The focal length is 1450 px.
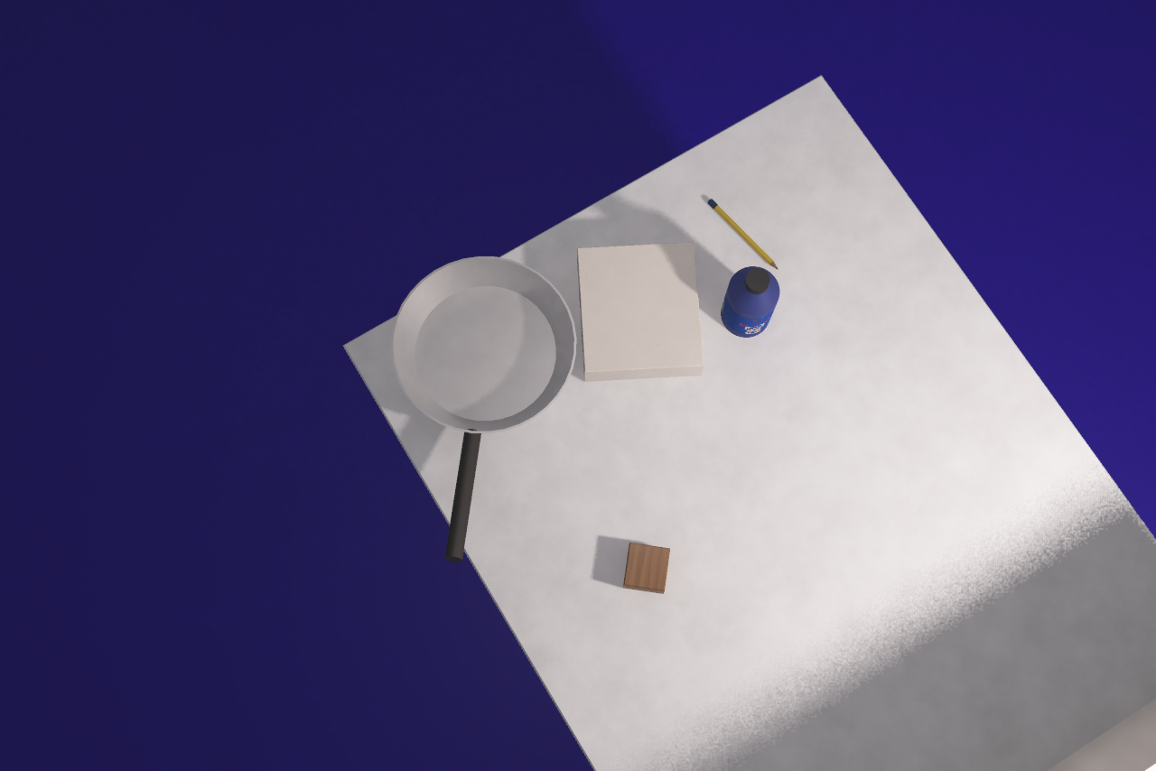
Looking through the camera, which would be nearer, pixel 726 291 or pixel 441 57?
pixel 726 291

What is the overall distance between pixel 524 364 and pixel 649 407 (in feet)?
0.57

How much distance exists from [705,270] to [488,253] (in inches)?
33.85

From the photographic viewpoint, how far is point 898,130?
9.191 ft

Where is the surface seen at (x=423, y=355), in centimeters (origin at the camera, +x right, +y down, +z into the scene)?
(-20.4, -4.0, 190.9)

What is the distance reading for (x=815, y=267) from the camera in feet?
6.39

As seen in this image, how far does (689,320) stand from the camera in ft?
6.16

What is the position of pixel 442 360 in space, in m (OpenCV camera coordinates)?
(-0.179, -0.033, 1.907)

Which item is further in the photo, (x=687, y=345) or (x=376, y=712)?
(x=376, y=712)

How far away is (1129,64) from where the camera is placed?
2841mm

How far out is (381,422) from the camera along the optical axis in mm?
2642

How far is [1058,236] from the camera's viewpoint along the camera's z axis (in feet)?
9.00

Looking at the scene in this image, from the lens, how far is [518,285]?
1.92 meters

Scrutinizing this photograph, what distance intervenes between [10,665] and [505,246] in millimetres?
1153

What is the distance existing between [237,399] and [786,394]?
3.838ft

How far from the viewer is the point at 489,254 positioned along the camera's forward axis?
273.0 centimetres

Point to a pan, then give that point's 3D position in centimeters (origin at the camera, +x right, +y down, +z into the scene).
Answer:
(481, 357), at (-12.7, -3.7, 190.9)

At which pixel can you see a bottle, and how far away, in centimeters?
(750,301), 182.0 centimeters

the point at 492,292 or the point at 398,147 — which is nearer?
the point at 492,292
